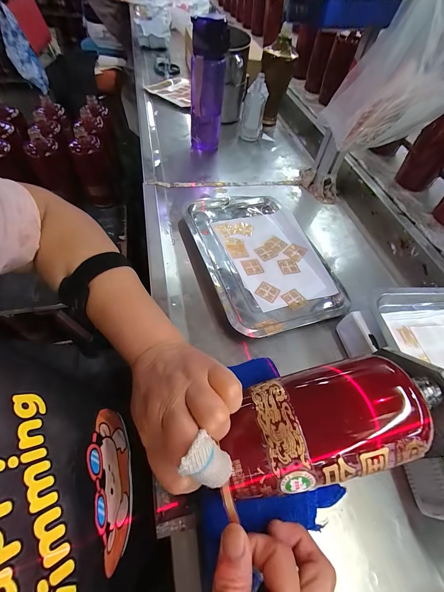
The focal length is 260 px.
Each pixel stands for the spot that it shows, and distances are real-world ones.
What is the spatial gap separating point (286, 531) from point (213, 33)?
0.700 metres

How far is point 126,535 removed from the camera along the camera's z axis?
23.4cm

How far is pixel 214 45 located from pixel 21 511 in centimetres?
66.6

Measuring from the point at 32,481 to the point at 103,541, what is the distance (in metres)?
0.077

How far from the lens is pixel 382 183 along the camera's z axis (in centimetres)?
57.1

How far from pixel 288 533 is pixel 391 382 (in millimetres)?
140

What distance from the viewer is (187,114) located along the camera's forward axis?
72.5cm

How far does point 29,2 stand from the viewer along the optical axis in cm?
122.9

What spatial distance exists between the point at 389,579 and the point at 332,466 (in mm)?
168

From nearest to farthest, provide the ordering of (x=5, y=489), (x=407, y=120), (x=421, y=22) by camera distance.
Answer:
(x=5, y=489) → (x=421, y=22) → (x=407, y=120)

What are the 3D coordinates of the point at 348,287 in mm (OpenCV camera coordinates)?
(218, -15, 441)

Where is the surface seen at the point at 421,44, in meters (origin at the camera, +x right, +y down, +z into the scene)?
(0.240, -0.303, 0.308)

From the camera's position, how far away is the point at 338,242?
49.8 cm

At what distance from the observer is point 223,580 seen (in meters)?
0.156

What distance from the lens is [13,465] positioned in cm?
15.4

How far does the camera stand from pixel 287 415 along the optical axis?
0.617 ft

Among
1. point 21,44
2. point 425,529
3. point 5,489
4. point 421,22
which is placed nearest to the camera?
point 5,489

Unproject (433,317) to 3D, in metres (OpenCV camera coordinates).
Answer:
(0.289, 0.029, 0.351)

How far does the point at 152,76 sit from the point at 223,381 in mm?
1186

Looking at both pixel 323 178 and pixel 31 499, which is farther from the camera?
pixel 323 178

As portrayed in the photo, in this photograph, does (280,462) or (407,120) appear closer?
(280,462)

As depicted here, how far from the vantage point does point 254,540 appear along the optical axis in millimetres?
177
